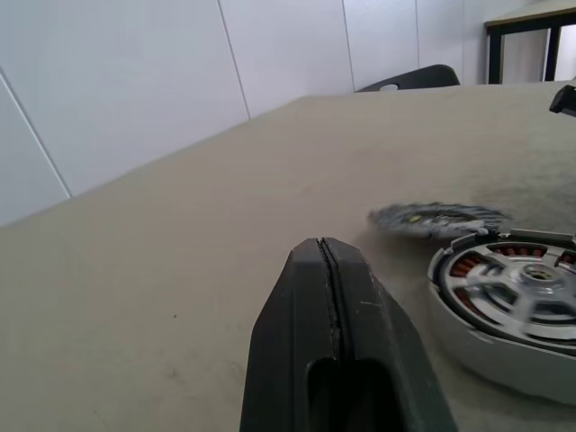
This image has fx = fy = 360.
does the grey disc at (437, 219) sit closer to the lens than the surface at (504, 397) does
no

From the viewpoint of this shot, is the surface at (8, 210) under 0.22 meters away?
no

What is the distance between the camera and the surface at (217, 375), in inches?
7 inches.

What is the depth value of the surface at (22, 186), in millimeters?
Depth: 515 millimeters.

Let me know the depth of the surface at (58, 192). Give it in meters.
Maybe 0.55 meters.

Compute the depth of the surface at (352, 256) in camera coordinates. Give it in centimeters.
8 centimeters from the camera.

